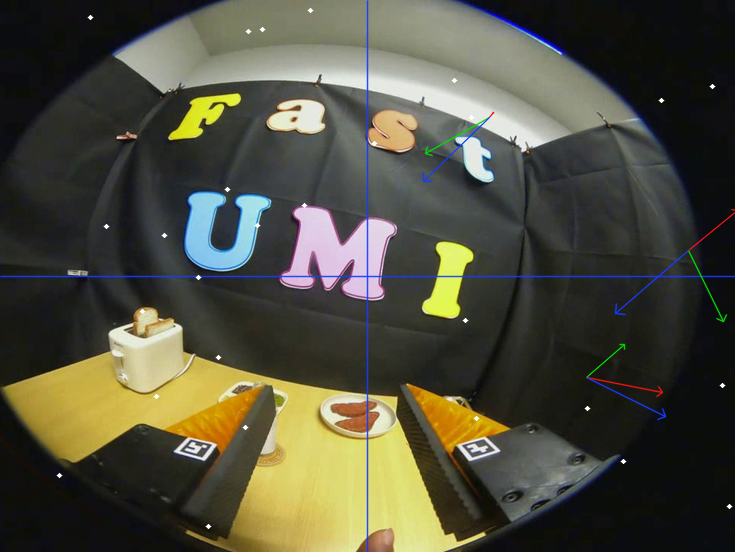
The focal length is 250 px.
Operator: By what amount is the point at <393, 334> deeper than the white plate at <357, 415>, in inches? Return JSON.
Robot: {"value_in": 11.4}
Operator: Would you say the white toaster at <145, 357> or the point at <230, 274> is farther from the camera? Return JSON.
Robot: {"value": "point at <230, 274>"}
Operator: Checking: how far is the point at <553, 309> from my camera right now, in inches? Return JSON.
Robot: {"value_in": 29.7}
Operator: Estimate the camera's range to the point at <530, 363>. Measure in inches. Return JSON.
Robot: {"value_in": 29.8}
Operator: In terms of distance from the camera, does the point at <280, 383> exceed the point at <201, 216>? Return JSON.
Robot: {"value": false}
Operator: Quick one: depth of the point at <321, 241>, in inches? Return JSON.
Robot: {"value_in": 30.7}
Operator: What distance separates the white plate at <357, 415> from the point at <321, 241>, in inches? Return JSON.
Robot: {"value_in": 23.3}
